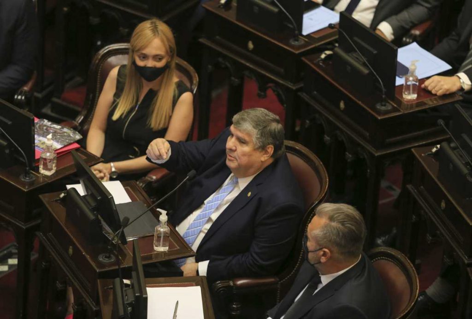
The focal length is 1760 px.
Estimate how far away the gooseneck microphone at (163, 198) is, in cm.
726.6
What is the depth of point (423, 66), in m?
9.094
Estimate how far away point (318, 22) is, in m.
9.953
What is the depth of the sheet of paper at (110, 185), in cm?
776.6
